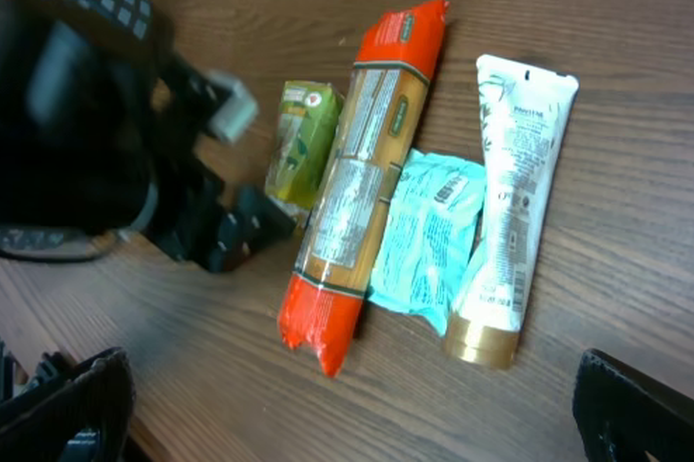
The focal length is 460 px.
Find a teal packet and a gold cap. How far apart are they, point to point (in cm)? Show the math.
Teal packet: pixel (441, 188), depth: about 33.7 cm
Gold cap: pixel (478, 343), depth: about 28.8 cm
Gap in the image plane: about 10.1 cm
Depth gap = 33.7 - 28.8 = 4.9 cm
Straight-line distance = sqrt(gap in the image plane^2 + depth gap^2) = sqrt(10.1^2 + 4.9^2) = 11.2 cm
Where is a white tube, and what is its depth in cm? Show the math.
Location: (528, 94)
Edge pixels: (461, 358), (529, 66)
Apparent span = sqrt((529 - 461)^2 + (358 - 66)^2) = 300 px
True span: about 20.9 cm
Distance = focal length * true span / apparent span = 460 * 20.9 / 300 = 32.0 cm
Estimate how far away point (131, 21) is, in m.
0.542
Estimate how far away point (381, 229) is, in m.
0.359
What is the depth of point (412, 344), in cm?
35.5
